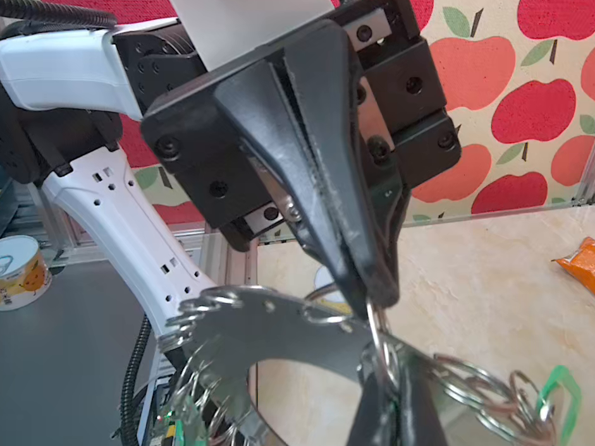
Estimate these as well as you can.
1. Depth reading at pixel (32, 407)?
62 cm
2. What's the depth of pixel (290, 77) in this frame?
13 cm
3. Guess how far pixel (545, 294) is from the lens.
66 cm
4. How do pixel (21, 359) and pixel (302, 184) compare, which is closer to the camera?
pixel (302, 184)
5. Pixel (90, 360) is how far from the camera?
65 cm
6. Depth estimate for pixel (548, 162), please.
81 cm
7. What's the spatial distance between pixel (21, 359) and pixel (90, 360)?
8 cm
